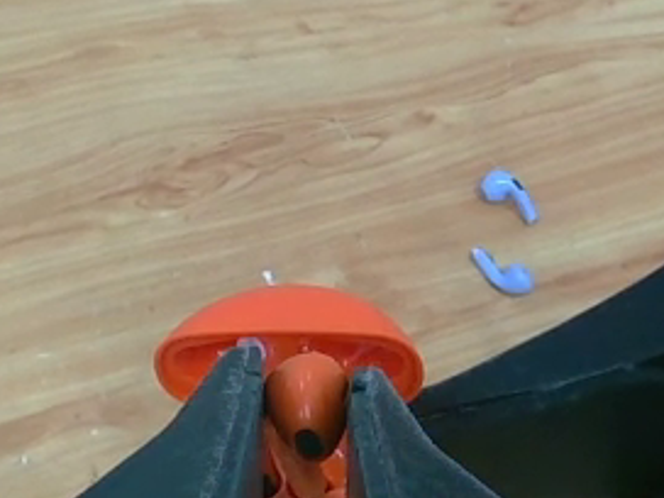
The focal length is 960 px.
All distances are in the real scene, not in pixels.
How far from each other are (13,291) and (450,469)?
346mm

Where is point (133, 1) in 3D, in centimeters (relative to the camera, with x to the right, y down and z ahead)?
(-10.7, -13.2, 51.1)

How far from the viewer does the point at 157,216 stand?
445 mm

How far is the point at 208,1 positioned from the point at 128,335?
206mm

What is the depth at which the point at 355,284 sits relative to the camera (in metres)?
0.45

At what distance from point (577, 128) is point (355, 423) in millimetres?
442

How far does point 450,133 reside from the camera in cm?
50.8

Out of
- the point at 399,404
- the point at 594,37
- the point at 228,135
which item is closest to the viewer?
the point at 399,404

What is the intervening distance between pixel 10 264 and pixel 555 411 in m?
0.31

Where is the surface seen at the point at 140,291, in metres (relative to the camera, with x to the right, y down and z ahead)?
(-0.085, 0.019, 0.424)

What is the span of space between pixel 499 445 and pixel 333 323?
0.138ft

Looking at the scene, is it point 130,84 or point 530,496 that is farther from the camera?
point 130,84

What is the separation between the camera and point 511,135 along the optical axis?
0.52 meters

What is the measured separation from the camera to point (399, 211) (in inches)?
18.69

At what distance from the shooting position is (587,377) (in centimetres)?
16.1

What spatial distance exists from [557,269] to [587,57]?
0.15m

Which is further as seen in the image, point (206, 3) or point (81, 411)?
point (206, 3)

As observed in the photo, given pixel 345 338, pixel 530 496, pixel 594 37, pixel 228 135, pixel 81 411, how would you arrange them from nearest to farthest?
pixel 345 338, pixel 530 496, pixel 81 411, pixel 228 135, pixel 594 37

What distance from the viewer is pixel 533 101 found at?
1.743ft

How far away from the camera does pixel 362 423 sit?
115mm

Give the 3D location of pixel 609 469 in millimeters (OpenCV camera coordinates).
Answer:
(54, 43, 187)

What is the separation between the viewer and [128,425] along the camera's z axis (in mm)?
391

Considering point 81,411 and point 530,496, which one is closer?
point 530,496
